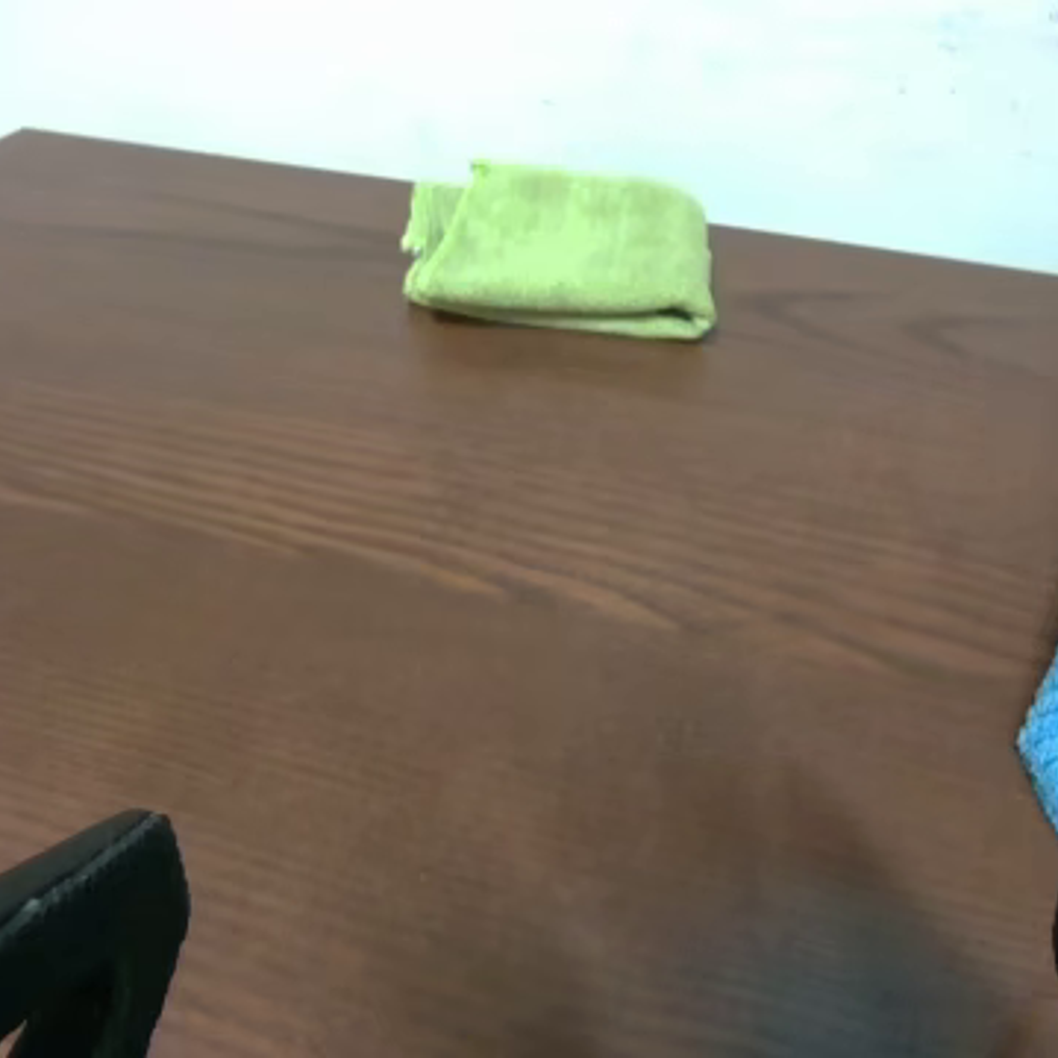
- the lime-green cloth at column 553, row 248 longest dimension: 16 cm
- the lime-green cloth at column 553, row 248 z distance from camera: 47 cm
